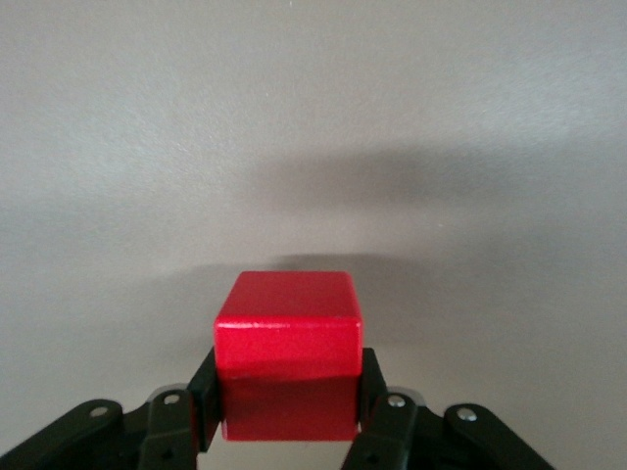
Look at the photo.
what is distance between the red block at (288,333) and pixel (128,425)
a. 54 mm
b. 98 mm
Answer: a
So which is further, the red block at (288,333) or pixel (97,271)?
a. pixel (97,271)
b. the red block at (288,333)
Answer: a
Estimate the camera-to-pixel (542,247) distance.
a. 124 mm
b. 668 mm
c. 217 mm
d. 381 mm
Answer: c
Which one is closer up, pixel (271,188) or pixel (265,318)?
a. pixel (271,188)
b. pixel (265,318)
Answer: b
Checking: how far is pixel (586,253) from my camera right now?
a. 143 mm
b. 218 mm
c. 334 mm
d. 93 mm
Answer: b
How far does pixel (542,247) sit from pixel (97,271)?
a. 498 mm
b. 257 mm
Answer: b
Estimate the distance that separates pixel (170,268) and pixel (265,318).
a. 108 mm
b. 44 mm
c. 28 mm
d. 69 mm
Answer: a
